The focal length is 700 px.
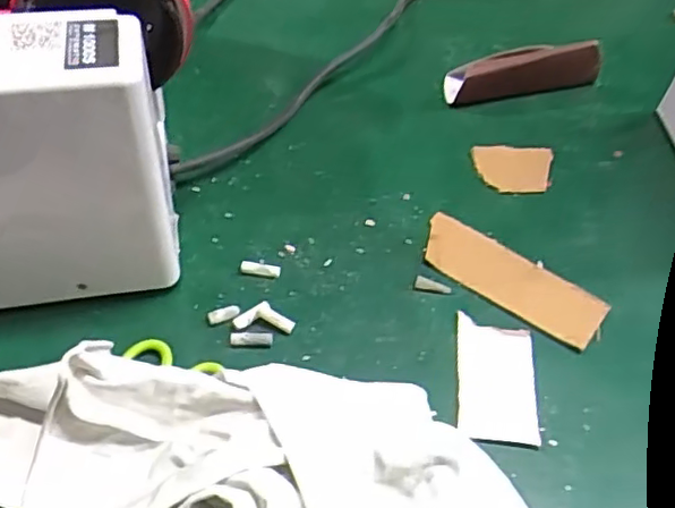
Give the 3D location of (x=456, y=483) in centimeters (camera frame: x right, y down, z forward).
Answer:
(5.3, 10.2, 31.1)

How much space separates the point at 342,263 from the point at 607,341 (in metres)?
0.157

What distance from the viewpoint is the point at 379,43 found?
1.762ft

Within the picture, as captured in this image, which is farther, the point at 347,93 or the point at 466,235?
the point at 347,93

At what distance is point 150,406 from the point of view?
307mm

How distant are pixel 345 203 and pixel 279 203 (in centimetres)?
4.3

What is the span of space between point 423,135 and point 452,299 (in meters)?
0.148

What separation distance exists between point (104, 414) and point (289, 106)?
10.45 inches

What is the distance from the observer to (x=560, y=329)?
1.288 ft

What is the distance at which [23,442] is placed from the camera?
0.342 meters

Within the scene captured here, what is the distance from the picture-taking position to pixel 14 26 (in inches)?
11.98

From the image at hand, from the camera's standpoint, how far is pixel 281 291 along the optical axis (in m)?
0.402

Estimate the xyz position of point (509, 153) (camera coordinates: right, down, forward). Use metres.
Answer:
(0.118, -0.069, 0.481)

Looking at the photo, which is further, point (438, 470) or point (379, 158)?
point (379, 158)

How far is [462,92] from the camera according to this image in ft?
1.671

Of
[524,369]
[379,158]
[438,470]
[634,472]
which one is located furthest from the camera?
[379,158]

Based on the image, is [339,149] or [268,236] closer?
[268,236]

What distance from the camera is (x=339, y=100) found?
51.2cm

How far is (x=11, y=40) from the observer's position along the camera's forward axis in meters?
0.300

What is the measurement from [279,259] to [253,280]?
21 mm

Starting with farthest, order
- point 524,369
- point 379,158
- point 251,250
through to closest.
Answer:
point 379,158
point 251,250
point 524,369

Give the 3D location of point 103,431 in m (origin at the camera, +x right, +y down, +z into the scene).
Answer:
(-0.098, 0.075, 0.295)

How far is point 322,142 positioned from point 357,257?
4.33 inches
